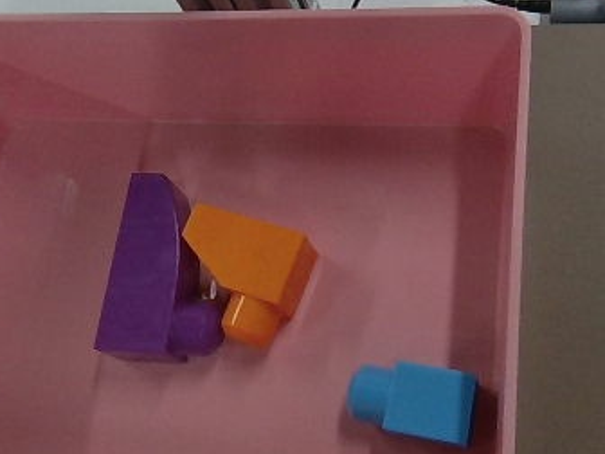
The distance from the camera to the point at <431, 22> is 36.6 centimetres.
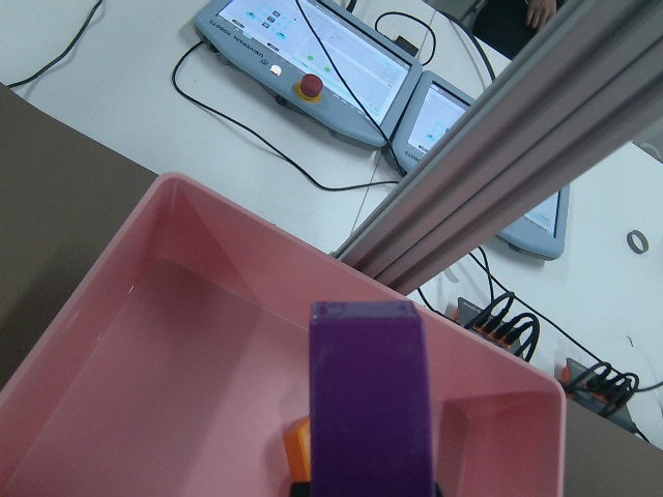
The distance from the camera to the aluminium post located at <496, 176> is 26.7 centimetres.
